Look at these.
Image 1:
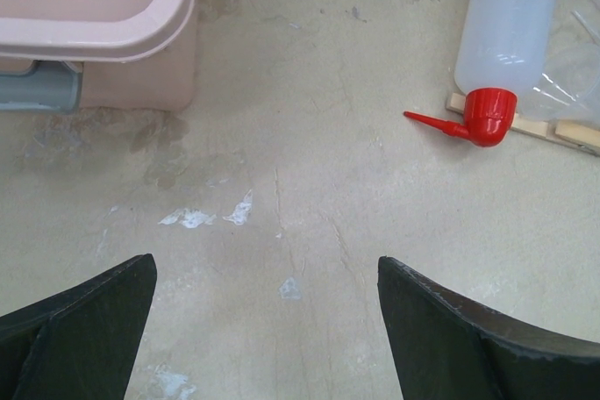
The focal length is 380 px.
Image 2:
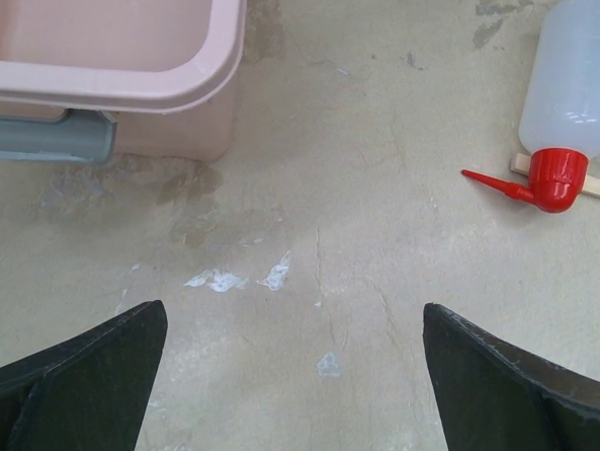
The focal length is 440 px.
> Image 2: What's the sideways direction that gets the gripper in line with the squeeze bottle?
right
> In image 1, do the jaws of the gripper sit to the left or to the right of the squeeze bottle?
left
